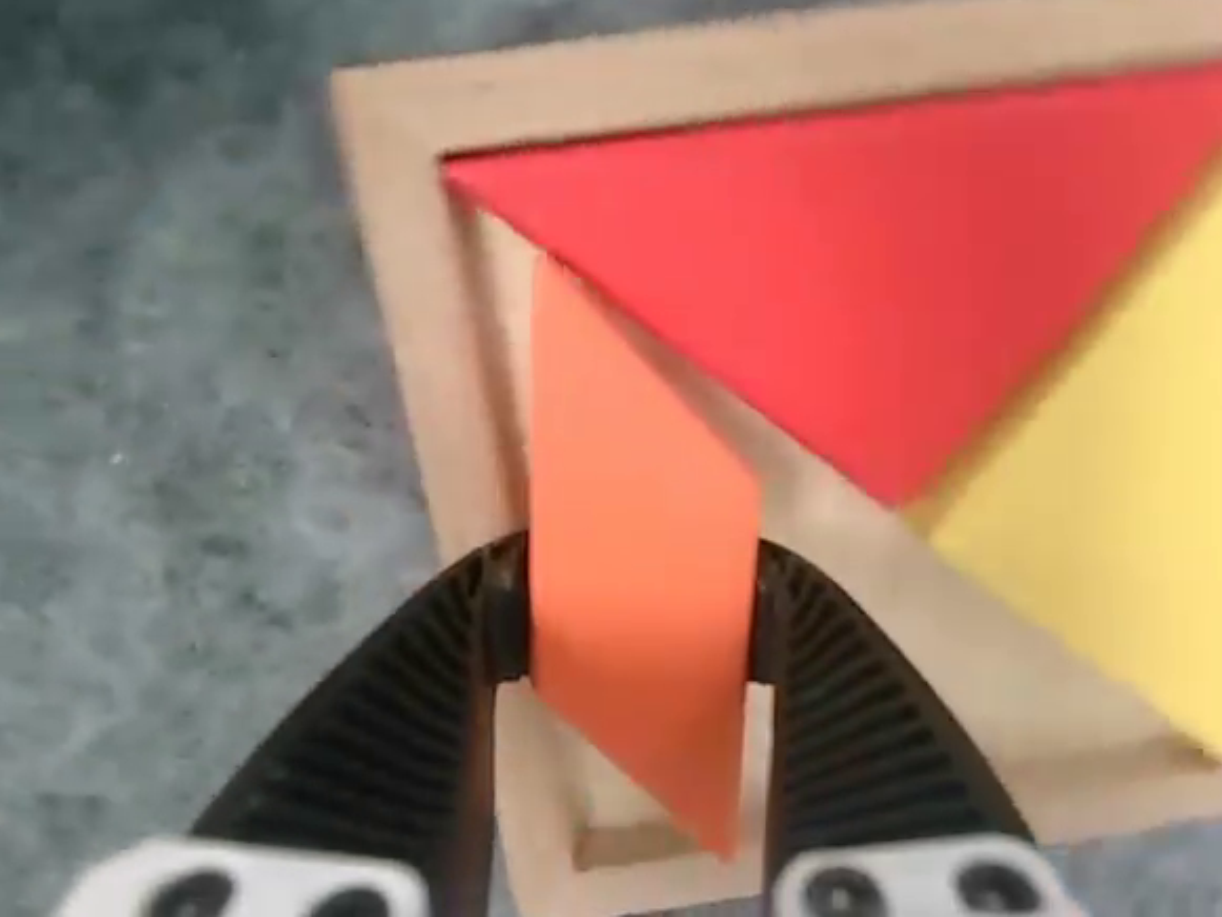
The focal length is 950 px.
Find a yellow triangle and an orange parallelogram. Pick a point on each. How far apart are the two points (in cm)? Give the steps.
Yellow triangle: at (1130, 474), depth ≈ 12.3 cm
Orange parallelogram: at (621, 474), depth ≈ 10.9 cm
Difference in the image plane ≈ 6.5 cm
Depth difference = 12.3 - 10.9 = 1.4 cm
Straight-line distance = sqrt(difference in the image plane^2 + depth difference^2) = sqrt(6.5^2 + 1.4^2) = 6.6 cm
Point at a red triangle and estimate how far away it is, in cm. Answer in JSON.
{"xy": [873, 263], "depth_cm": 10.9}
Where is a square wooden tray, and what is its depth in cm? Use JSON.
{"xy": [396, 263], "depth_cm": 10.4}
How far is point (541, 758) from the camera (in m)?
0.132
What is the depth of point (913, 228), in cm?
10.8
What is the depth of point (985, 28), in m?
0.102
